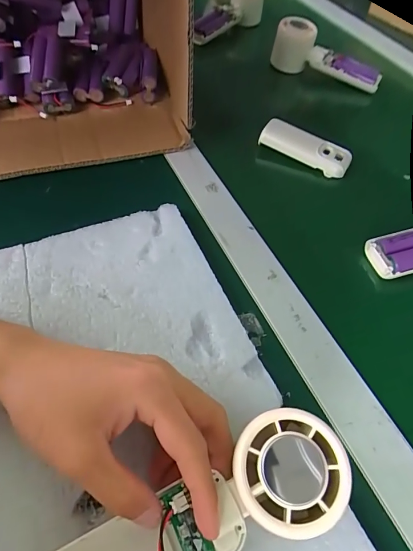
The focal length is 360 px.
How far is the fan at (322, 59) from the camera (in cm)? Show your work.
Endpoints: (272, 48), (381, 75)
True span ≈ 16.7 cm
Span in pixels = √((381 - 272)² + (75 - 48)²) = 112 px
Depth = focal length · true span / span in pixels = 360 · 16.7 / 112 = 53.7 cm
